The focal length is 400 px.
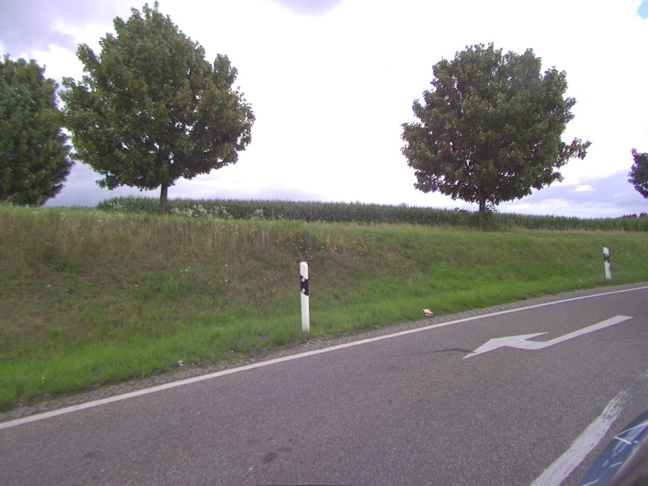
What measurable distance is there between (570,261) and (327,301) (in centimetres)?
1110

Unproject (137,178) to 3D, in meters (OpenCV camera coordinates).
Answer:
(-9.18, -3.02, 19.28)

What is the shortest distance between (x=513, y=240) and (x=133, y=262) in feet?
44.0

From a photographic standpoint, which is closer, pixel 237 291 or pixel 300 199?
pixel 237 291

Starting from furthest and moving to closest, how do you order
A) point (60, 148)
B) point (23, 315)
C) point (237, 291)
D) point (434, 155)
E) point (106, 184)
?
point (60, 148) → point (434, 155) → point (106, 184) → point (237, 291) → point (23, 315)

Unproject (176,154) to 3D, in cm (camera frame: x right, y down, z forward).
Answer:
(-666, -382, 1773)

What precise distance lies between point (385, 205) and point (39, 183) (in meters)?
27.6

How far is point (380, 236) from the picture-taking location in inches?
496

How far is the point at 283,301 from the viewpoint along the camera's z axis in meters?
8.22

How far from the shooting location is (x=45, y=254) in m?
6.95

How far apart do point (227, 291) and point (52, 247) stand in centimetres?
325

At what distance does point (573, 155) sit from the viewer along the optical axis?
2323 cm

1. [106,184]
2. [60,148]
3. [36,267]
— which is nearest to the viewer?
[36,267]

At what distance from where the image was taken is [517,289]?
1040 centimetres

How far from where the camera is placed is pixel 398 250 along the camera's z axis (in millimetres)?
12209

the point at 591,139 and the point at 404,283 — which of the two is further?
the point at 591,139

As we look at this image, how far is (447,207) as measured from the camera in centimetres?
3773

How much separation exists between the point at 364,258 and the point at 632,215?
4950 cm

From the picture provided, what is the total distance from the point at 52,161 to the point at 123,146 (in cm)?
1752

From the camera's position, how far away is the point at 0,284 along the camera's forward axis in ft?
20.3

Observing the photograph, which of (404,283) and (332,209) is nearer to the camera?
(404,283)

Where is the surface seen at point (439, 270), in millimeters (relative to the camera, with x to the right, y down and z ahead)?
(3288, 763, 11697)

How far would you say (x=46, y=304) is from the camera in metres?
6.13
